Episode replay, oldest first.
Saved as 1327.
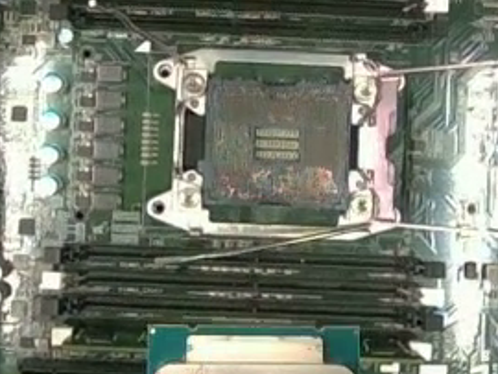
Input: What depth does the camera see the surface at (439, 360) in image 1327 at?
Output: 12.1 inches
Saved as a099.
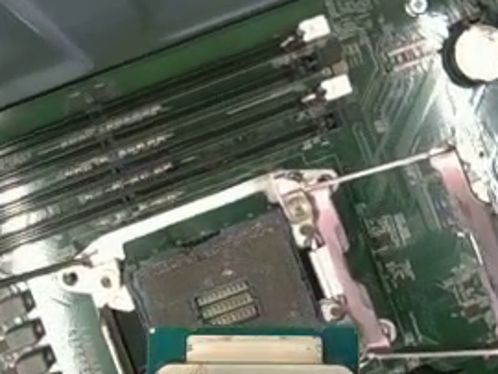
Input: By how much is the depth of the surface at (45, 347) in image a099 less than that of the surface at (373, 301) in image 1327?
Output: 1.9 inches
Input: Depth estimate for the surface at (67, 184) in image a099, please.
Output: 9.9 inches
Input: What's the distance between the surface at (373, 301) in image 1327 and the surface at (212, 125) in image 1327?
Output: 3.8 inches
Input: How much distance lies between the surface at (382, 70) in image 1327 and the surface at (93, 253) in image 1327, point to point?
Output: 5.5 inches
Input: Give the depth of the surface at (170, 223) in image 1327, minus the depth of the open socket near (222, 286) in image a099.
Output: 1.8 inches
